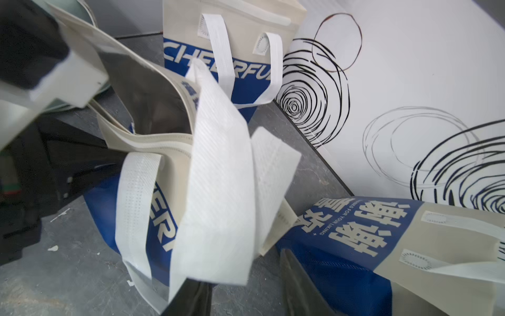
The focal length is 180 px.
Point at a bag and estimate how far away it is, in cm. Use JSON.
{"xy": [211, 31], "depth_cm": 22.3}
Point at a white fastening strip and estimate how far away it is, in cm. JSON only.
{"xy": [451, 221], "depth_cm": 24.0}
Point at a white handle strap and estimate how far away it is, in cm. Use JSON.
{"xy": [413, 260], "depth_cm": 20.7}
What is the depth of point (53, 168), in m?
0.12
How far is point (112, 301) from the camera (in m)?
0.26
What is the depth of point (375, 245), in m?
0.24
